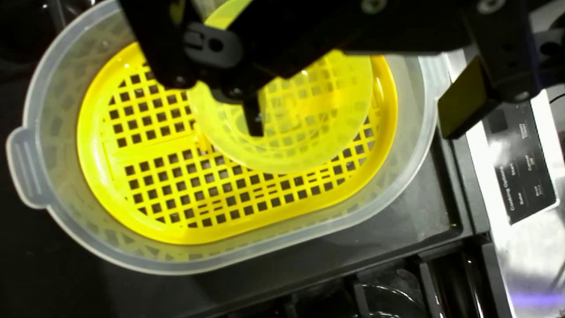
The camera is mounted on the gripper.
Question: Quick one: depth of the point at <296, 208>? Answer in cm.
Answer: 26.9

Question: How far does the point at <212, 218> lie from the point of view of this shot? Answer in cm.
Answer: 26.6

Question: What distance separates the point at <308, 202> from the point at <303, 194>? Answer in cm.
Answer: 0.8

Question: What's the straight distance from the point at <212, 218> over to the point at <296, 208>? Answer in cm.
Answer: 7.0

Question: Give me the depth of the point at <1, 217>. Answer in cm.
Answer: 26.0

